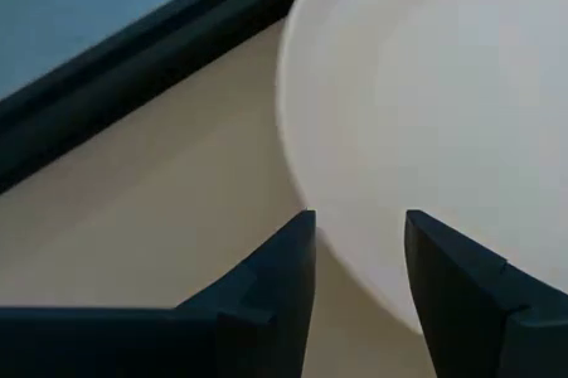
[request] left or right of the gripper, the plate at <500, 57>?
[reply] Right.
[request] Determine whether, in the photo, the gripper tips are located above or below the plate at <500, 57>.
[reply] Below.
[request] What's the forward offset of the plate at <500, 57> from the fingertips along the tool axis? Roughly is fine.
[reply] 7 cm.
